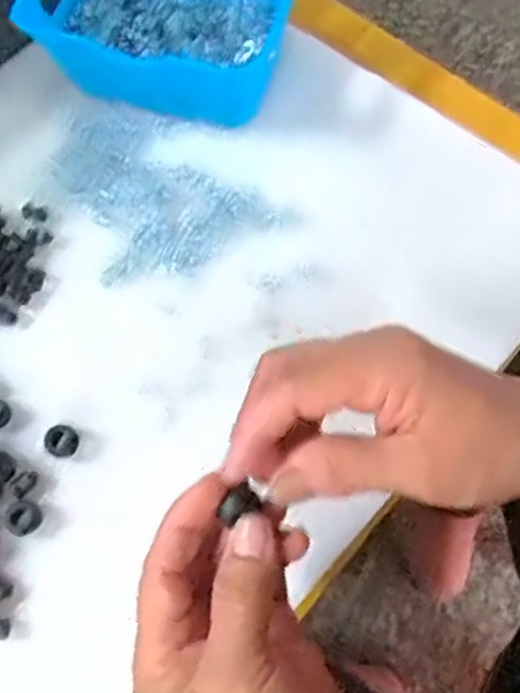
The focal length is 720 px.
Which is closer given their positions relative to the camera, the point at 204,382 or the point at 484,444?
the point at 484,444

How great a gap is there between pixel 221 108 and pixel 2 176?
14.2 cm

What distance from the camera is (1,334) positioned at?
40.9 centimetres

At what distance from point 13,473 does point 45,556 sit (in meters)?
0.046

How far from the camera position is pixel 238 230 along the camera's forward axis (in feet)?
1.388

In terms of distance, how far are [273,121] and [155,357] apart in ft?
0.535

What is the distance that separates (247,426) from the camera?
0.264 metres

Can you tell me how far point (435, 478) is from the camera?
262mm

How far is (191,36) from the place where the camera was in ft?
1.488

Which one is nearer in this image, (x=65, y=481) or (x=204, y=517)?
(x=204, y=517)

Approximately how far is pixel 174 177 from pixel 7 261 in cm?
11.0

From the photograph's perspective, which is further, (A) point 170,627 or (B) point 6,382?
(B) point 6,382

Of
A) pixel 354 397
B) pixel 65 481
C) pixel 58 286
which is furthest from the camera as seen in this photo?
pixel 58 286

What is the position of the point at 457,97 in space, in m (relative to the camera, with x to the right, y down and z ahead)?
(0.132, -0.166, 0.472)

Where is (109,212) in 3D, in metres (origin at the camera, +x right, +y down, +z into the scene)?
(-0.090, -0.080, 0.434)

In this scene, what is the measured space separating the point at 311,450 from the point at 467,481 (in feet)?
0.194

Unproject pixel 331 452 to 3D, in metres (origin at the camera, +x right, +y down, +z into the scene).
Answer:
(0.026, 0.039, 0.263)

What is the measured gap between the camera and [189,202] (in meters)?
0.430

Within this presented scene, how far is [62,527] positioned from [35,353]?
0.096 meters

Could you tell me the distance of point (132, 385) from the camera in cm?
39.4

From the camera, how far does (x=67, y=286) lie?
420 mm

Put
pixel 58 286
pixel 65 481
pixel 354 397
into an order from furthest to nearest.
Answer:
pixel 58 286 → pixel 65 481 → pixel 354 397

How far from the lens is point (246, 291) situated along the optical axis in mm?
409
